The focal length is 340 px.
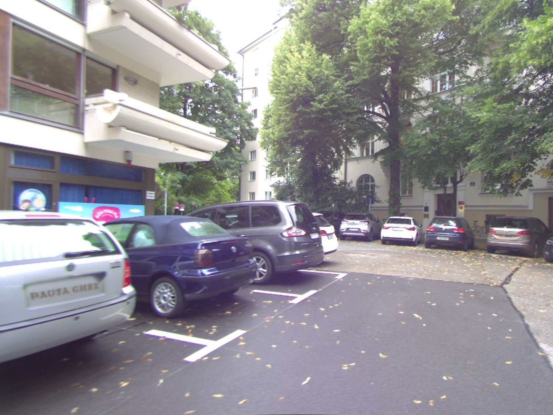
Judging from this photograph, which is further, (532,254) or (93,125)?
(532,254)

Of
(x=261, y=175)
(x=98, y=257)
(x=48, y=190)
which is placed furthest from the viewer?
(x=261, y=175)

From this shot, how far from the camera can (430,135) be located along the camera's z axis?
15.8m

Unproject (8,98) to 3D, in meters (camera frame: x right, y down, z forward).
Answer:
(-6.16, -2.41, 8.28)

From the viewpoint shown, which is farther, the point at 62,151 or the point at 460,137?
the point at 460,137

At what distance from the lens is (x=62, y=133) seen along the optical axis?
8961 mm

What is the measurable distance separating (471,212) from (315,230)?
20256mm

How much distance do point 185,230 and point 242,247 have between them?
0.93 m

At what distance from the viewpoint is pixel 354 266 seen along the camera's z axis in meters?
9.07

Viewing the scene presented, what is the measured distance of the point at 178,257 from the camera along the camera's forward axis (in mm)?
4821

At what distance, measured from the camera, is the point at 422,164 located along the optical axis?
17064 millimetres

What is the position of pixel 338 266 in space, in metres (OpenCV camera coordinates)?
(1.71, 1.53, 9.15)

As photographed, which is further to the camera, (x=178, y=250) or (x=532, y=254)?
(x=532, y=254)

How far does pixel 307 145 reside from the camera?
2490cm

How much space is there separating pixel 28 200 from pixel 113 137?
236 cm

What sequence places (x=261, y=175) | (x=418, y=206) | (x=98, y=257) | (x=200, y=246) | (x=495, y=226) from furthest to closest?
(x=261, y=175), (x=418, y=206), (x=495, y=226), (x=200, y=246), (x=98, y=257)

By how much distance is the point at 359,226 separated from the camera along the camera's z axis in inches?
720

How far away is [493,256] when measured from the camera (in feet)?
37.1

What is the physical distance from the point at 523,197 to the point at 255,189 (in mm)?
31380

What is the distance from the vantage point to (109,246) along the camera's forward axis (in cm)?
351

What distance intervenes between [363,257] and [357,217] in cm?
791

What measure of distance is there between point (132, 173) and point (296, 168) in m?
15.9

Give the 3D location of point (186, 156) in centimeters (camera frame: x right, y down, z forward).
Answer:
(-298, -163, 1148)
